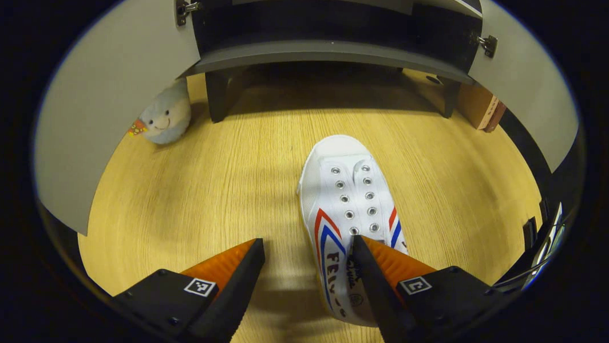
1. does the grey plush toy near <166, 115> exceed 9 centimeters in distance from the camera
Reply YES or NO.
YES
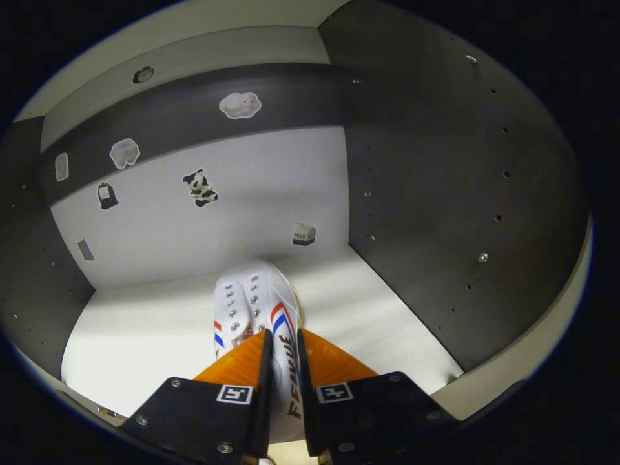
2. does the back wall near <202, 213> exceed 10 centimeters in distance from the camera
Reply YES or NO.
YES
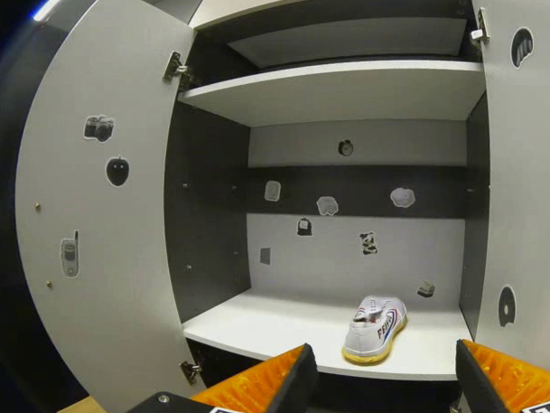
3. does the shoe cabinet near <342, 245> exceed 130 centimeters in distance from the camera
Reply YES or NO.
NO
